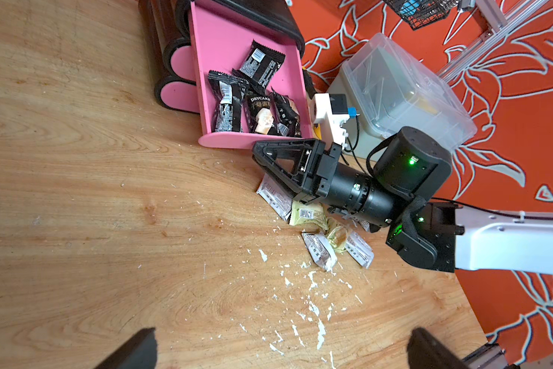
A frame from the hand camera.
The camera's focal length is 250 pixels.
The black packet near [228, 87] lies at roughly 31.2 cm from the camera.
Relative to where the gripper currently aims, the black packet near [228, 87] lies 6.2 cm left and 6.0 cm up.
